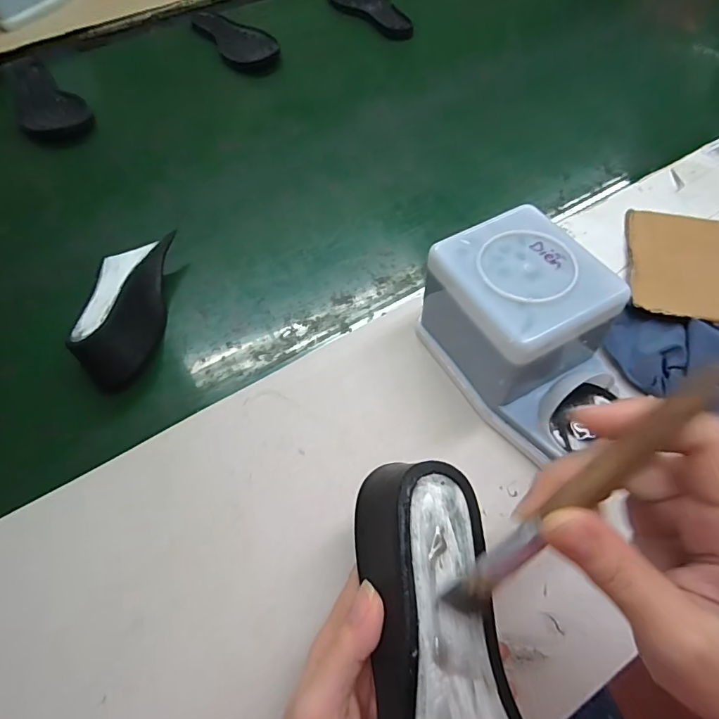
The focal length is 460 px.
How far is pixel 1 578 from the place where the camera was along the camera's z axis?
305 millimetres

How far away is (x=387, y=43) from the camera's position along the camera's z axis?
728 millimetres

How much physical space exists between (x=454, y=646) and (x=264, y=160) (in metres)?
0.56

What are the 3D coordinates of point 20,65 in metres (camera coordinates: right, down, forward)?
(-0.535, -0.463, 0.721)

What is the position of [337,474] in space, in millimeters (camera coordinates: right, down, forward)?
(-17, 87, 348)

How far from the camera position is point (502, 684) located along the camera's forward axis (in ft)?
0.64

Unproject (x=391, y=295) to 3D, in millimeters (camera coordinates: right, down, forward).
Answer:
(32, -64, 459)

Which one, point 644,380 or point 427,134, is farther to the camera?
point 427,134

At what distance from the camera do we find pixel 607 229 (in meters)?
0.47

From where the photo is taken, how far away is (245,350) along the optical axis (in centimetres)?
43.2

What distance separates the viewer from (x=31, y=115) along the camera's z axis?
2.128ft

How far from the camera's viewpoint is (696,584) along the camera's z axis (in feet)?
0.52

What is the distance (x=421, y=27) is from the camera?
0.76m

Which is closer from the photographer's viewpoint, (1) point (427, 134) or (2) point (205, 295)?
(2) point (205, 295)

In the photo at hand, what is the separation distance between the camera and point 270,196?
54.8 centimetres

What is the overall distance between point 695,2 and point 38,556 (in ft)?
5.08

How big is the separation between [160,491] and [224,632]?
0.348ft

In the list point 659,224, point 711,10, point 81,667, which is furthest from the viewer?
point 711,10

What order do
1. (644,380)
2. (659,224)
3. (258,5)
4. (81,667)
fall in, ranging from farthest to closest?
(258,5), (659,224), (644,380), (81,667)

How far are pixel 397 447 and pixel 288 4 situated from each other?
2.757 feet

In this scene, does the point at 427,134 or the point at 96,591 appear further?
the point at 427,134

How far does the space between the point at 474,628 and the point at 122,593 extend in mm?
234

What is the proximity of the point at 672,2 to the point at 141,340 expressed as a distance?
4.631 ft
